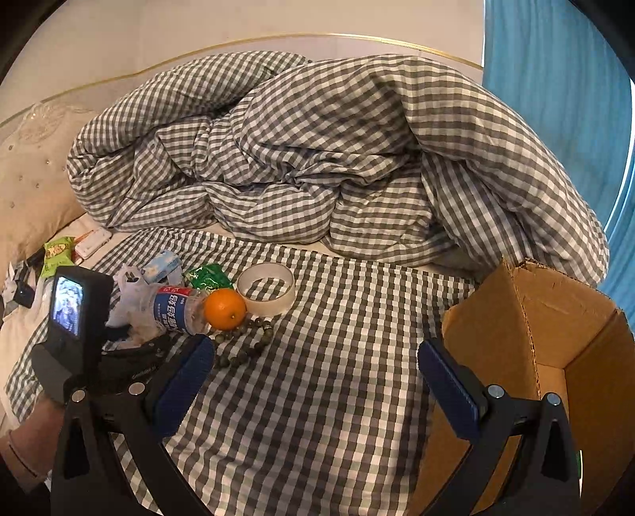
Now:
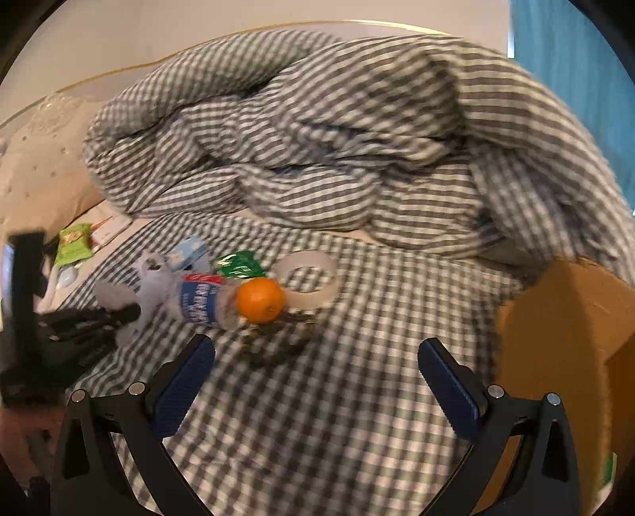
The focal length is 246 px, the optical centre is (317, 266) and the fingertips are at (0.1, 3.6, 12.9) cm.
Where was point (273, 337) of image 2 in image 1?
[236, 341]
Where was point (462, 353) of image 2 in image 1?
[413, 355]
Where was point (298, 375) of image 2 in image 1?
[259, 375]
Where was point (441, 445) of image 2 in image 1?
[401, 441]
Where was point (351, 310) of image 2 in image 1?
[307, 317]
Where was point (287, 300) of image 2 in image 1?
[248, 308]
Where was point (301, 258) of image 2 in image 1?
[262, 270]
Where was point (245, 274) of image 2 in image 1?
[212, 285]
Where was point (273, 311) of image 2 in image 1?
[236, 318]
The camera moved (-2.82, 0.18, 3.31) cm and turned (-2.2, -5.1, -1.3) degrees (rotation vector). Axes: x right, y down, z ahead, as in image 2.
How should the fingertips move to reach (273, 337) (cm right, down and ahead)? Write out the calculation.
Match in image 1: (236, 341)
Lens distortion: too large to triangulate
Depth by eye ≈ 26.5 cm
Right of the camera ≈ -5.0 cm
Down from the camera ≈ 7.9 cm
Offset = (right, down, depth) - fingertips = (-5.0, 7.9, 26.5) - (0.1, 3.6, 12.9) = (-5.1, 4.3, 13.6) cm
Would the fingertips close on that exact spot? no
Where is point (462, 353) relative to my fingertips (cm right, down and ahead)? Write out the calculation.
Match in image 1: (413, 355)
Lens distortion: too large to triangulate
Depth by eye ≈ 23.8 cm
Right of the camera ≈ 16.9 cm
Down from the camera ≈ 10.1 cm
Offset = (right, down, depth) - fingertips = (16.9, 10.1, 23.8) - (0.1, 3.6, 12.9) = (16.8, 6.5, 10.9) cm
Would the fingertips close on that exact spot? no
